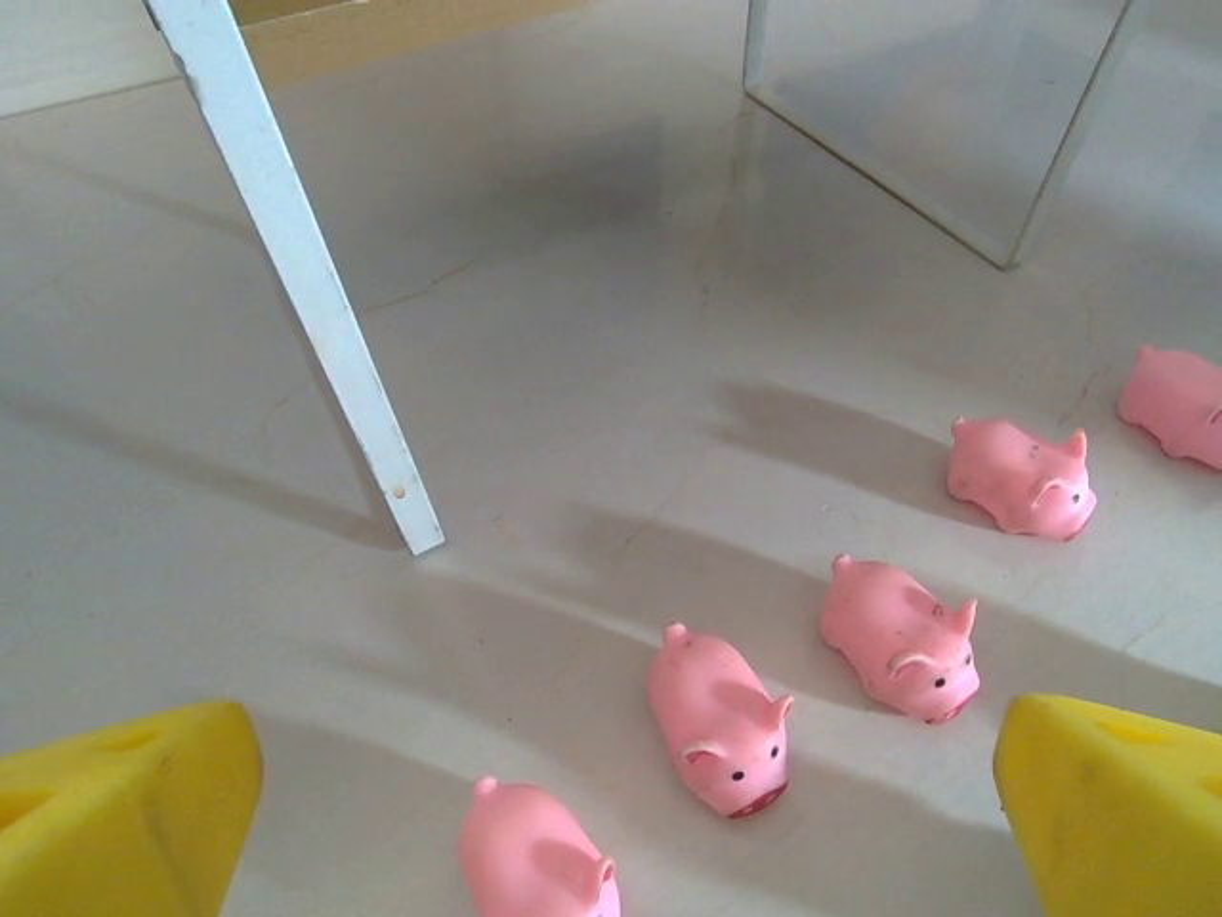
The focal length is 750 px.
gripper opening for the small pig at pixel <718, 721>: 4.4 cm
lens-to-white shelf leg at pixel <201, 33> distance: 12.8 cm
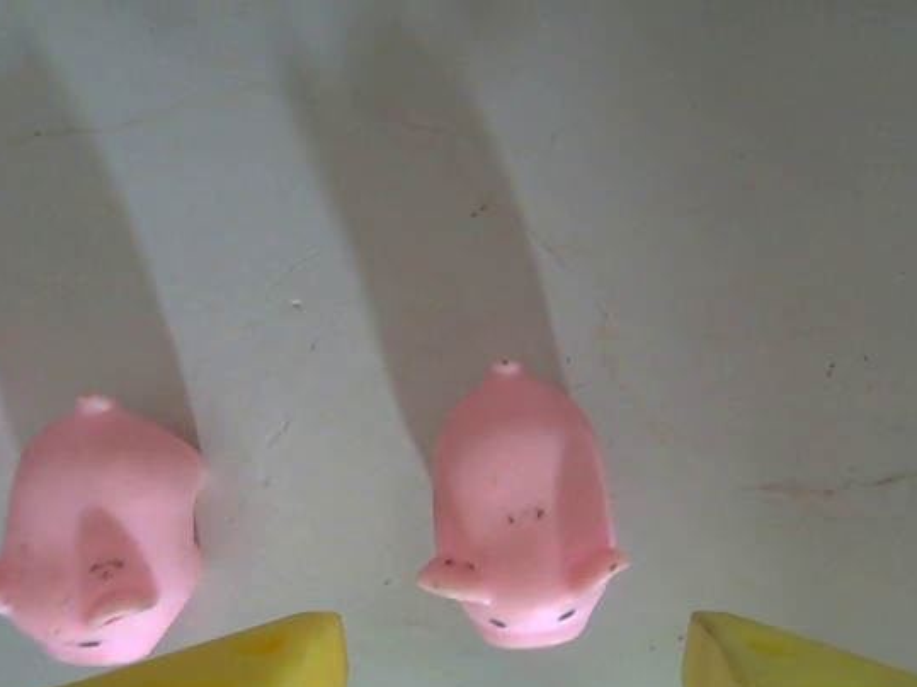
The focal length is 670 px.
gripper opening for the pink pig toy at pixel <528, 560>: 3.5 cm
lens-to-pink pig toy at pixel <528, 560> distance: 10.5 cm
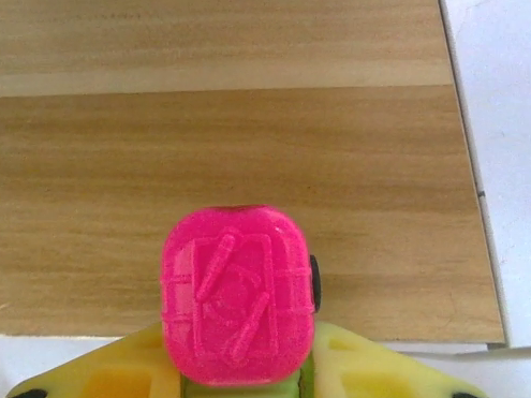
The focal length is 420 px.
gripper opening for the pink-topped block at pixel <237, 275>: 2.4 cm
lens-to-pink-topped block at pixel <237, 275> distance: 6.7 cm
